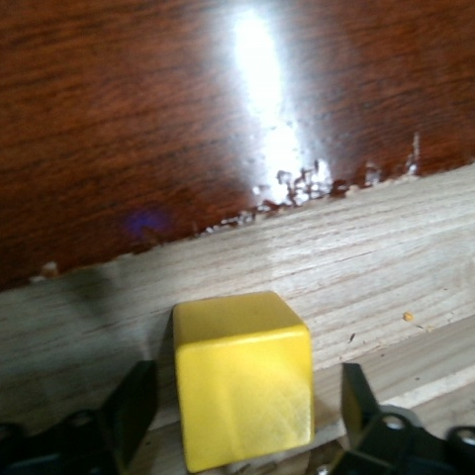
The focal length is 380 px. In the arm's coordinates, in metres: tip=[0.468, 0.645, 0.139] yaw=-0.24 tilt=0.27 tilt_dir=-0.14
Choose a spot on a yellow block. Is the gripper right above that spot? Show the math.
Yellow block: pixel (244, 376)
Where the gripper would land: (252, 378)
Error right in the image ≈ -0.007 m
Error up in the image ≈ 0.014 m
Image right, in the arm's axes = (cos(yaw), sin(yaw)) = (cos(-0.24), sin(-0.24)) = (0.971, -0.238)
Image up, in the arm's axes = (-sin(yaw), cos(yaw)) = (0.238, 0.971)
Move = error right × image right + error up × image up = -0.007 × (0.971, -0.238) + 0.014 × (0.238, 0.971) = (-0.003, 0.015) m
New position = tip + move = (0.468, 0.645) + (-0.003, 0.015) = (0.465, 0.660) m
Length of the move = √((-0.003)² + 0.015²) = 0.015 m
Lined up (within 0.02 m)? 0.015 < 0.02, so yes
